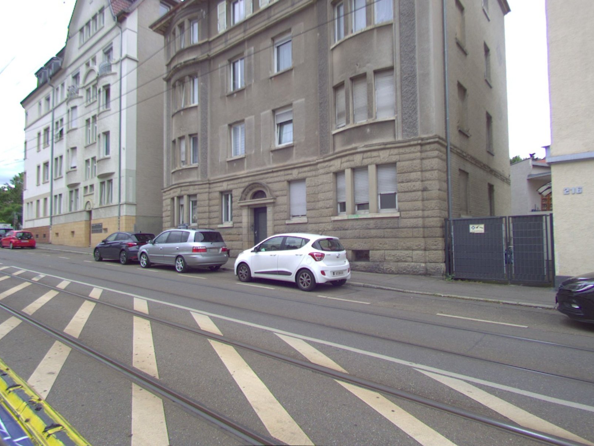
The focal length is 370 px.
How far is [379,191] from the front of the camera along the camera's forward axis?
12775 mm

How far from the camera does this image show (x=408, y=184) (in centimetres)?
1218

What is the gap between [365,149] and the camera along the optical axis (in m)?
12.8

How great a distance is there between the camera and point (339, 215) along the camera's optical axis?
1401cm

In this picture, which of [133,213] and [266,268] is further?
[133,213]

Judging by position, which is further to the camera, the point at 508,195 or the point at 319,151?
the point at 508,195

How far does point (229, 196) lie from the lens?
18494 millimetres

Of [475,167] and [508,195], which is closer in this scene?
[475,167]

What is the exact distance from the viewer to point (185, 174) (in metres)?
19.9

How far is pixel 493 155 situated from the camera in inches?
699

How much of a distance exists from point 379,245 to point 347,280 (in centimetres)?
246

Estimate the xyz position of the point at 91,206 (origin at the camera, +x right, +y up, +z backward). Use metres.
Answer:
(-15.53, 1.24, -27.45)

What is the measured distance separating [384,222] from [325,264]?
3.78m

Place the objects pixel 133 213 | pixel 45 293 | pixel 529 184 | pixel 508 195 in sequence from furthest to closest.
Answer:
pixel 529 184, pixel 133 213, pixel 508 195, pixel 45 293

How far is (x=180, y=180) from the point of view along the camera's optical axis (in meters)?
20.1

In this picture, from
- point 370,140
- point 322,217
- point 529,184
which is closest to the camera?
point 370,140

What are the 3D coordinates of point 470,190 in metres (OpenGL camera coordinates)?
(6.75, 1.22, -14.63)

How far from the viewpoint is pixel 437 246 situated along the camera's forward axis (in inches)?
460

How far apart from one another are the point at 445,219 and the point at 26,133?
146 feet

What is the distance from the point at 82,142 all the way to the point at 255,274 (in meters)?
25.4

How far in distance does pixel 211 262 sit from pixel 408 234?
6.82 meters

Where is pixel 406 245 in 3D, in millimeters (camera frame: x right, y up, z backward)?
(3531, -704, -12084)

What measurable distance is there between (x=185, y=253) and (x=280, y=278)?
451 cm
